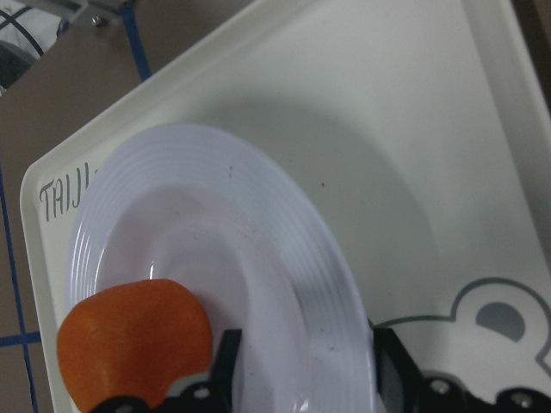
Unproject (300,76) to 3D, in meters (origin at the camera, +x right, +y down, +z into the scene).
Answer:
(0.012, -0.066, 0.203)

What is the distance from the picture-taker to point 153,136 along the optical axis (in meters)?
0.214

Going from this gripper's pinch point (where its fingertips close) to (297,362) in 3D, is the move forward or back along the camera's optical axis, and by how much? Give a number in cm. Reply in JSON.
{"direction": "forward", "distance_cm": 3.7}

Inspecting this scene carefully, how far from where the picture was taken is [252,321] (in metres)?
0.214

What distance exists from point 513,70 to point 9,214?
0.436 m

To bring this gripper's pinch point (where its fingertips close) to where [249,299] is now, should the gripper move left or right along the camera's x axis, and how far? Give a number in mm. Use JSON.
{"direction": "left", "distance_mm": 27}

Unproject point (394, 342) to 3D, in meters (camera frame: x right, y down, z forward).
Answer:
(0.041, 0.048, 0.141)

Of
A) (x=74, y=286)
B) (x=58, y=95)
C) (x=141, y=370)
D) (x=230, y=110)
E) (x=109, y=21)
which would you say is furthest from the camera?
(x=58, y=95)

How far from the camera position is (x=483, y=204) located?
0.158 meters

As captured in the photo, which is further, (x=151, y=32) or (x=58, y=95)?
(x=58, y=95)

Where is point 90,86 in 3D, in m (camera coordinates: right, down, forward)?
(-0.144, -0.093, 0.309)

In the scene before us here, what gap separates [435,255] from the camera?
169 mm

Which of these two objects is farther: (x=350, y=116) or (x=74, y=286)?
(x=74, y=286)

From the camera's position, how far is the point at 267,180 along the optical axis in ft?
0.571

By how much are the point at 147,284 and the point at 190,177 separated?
0.060 meters

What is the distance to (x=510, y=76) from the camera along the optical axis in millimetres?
150

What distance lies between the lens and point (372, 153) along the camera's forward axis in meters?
0.183

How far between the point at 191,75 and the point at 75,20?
0.107 metres

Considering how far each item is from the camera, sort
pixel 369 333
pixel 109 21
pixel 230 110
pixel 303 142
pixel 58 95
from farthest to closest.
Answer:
pixel 58 95, pixel 109 21, pixel 230 110, pixel 303 142, pixel 369 333

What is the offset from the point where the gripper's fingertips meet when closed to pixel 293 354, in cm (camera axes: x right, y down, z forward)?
(-0.4, 1.7, 4.0)

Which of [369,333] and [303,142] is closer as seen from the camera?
[369,333]

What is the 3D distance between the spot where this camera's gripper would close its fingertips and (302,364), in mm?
38

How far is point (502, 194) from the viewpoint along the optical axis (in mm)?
154

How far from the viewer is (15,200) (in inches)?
15.22

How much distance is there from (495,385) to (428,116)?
11.2 cm

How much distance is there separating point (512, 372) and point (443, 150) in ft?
0.300

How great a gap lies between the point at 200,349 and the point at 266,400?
4.5cm
